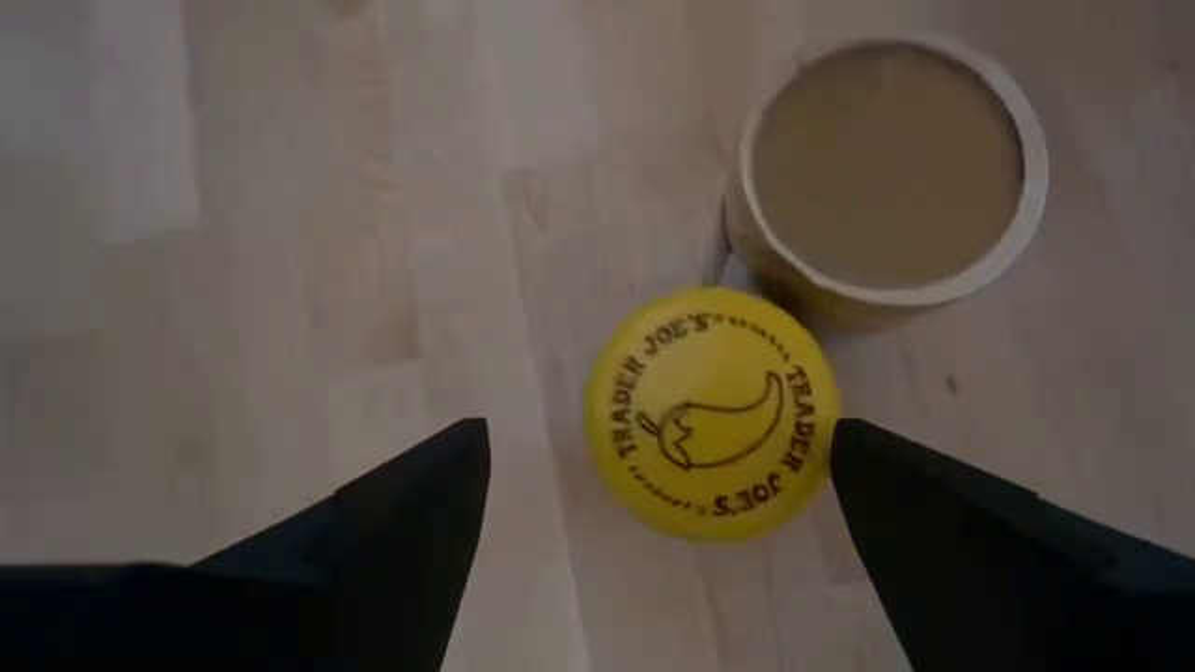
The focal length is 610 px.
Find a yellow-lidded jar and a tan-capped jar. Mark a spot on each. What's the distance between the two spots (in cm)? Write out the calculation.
Yellow-lidded jar: at (710, 411), depth ≈ 11.3 cm
Tan-capped jar: at (882, 178), depth ≈ 12.4 cm
Offset across the image ≈ 5.9 cm
Depth offset = 12.4 − 11.3 = 1.1 cm
Distance = √(offset across the image² + depth offset²) = √(5.9² + 1.1²) = 6.0 cm
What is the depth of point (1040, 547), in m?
0.062
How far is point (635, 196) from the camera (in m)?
0.237
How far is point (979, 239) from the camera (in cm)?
11.6
